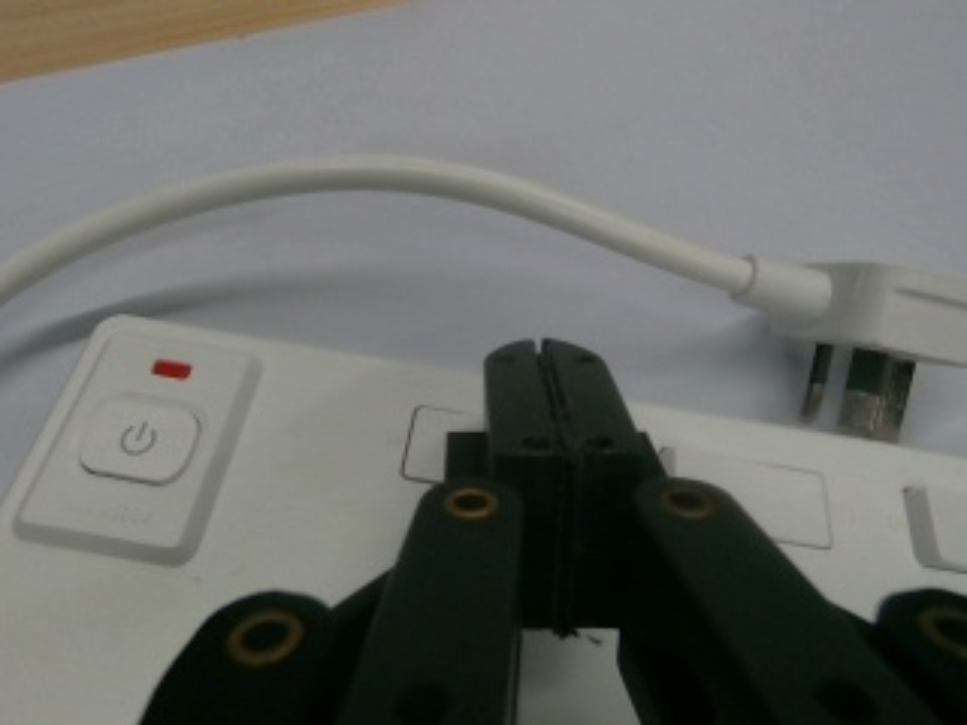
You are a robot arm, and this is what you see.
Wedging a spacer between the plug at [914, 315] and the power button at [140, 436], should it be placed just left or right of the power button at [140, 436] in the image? Right.
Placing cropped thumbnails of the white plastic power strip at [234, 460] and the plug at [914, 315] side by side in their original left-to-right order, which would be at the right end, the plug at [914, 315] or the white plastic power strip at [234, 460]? The plug.
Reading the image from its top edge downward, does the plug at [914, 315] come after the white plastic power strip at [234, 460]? No.
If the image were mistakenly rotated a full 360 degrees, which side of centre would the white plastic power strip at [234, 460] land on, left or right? Left.
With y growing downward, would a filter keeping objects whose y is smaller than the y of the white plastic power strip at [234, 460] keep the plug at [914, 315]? Yes.
